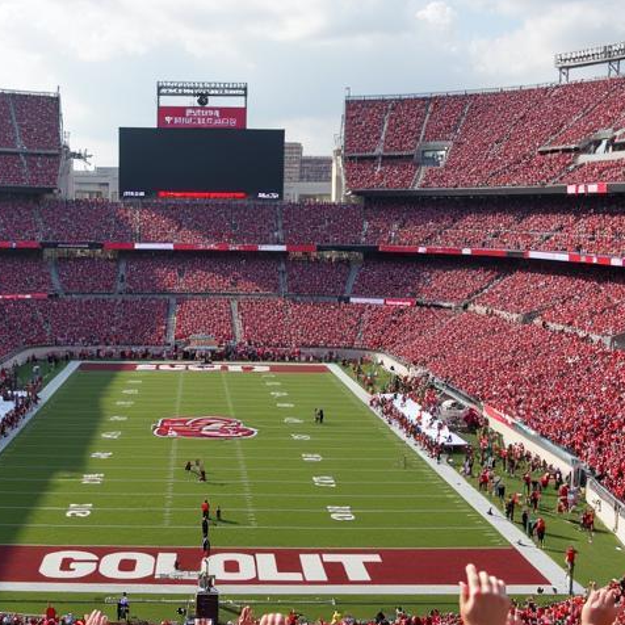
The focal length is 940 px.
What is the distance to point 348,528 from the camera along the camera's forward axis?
88.2 ft

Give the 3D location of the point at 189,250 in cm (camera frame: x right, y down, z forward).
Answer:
(-925, -466, 7036)

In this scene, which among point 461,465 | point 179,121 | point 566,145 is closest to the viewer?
point 461,465

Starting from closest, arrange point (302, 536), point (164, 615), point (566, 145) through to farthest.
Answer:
point (164, 615)
point (302, 536)
point (566, 145)

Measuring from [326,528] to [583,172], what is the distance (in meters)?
35.3

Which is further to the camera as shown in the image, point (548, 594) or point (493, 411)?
point (493, 411)

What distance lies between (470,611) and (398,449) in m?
33.8

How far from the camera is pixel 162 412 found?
41.1 metres

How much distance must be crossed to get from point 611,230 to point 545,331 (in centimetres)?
746

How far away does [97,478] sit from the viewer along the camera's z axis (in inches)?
1205

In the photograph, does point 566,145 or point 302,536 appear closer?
point 302,536

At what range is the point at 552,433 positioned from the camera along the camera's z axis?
33.7 meters

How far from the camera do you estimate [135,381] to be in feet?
161

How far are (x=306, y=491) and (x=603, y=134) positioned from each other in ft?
117

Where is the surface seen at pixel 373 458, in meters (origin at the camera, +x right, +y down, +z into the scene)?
(2.21, 5.40, 34.58)

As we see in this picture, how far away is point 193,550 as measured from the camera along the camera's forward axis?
2446 cm

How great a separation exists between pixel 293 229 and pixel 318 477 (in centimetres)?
4089

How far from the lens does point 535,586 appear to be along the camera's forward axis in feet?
75.6

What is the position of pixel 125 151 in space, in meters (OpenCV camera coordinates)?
(-13.69, -11.70, 68.42)

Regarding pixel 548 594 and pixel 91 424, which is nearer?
pixel 548 594

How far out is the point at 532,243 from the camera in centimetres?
5592

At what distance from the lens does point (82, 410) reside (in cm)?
4105

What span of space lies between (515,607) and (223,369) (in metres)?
35.3
